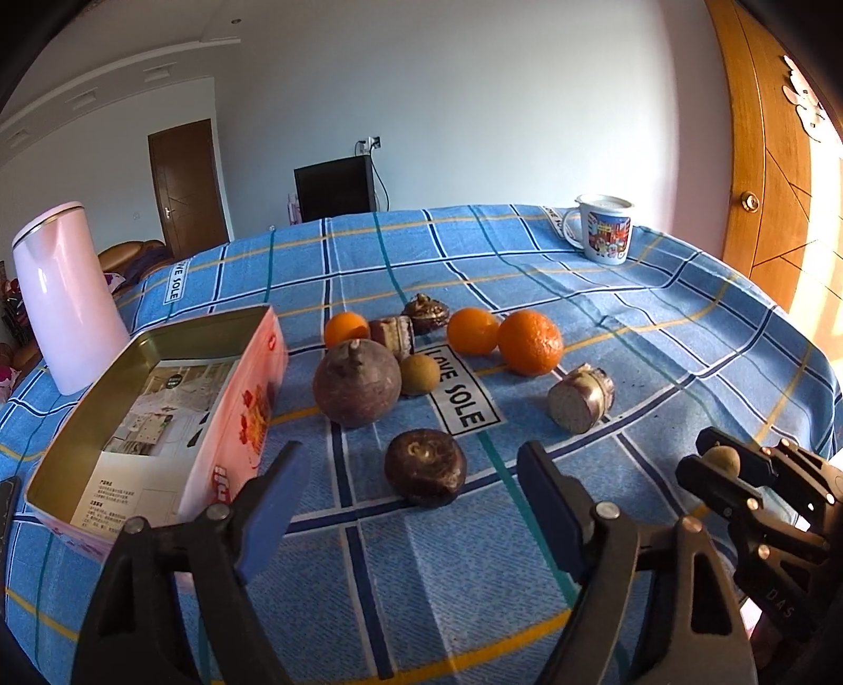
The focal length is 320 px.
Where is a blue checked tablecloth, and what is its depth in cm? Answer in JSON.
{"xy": [527, 264], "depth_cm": 38.9}
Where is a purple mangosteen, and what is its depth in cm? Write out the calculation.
Location: (357, 382)
Opposite edges: (333, 421), (381, 345)
Size in the image = √((381 − 333)² + (421 − 345)²) = 90 px
Real size ≈ 4.9 cm
Distance from the camera = focal length × real size ÷ size in the image = 320 × 4.9 ÷ 90 = 17.4 cm
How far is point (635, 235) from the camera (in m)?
0.430
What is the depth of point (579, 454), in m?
0.152
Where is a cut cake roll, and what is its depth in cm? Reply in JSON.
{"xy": [578, 398], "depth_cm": 15.3}
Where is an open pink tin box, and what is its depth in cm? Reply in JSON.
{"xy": [158, 417], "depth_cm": 19.2}
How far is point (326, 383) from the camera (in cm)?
16.4
